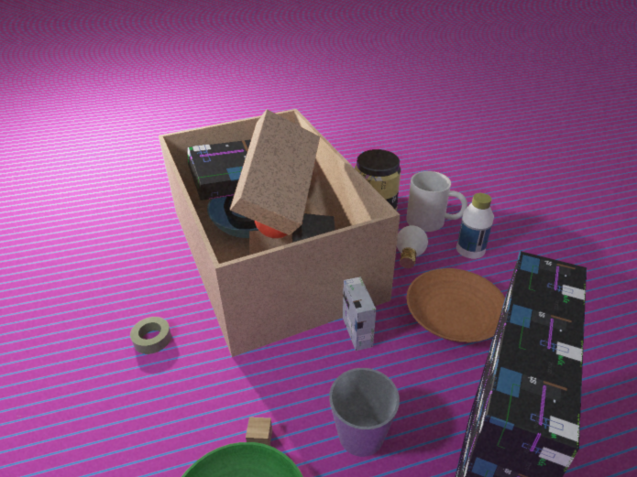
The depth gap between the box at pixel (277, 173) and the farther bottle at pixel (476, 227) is eleven centimetres.
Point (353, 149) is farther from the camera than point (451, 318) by forty-two centimetres.
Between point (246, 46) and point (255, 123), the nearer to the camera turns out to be point (255, 123).
